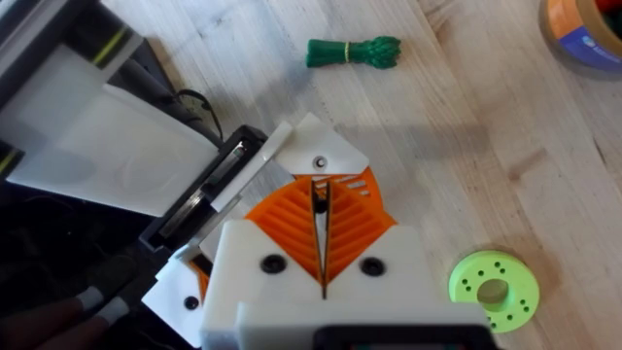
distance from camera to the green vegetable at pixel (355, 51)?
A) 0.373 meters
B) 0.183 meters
A) 0.373 meters

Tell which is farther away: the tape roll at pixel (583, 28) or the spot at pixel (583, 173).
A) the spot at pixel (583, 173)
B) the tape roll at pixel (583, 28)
A) the spot at pixel (583, 173)

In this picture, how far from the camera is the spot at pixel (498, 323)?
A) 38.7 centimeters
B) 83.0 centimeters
A) 38.7 centimeters

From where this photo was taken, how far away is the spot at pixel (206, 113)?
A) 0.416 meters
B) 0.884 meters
A) 0.416 meters

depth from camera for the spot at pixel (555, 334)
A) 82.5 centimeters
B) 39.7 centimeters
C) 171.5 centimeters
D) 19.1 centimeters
B) 39.7 centimeters

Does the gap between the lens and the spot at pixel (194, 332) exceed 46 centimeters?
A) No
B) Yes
A) No

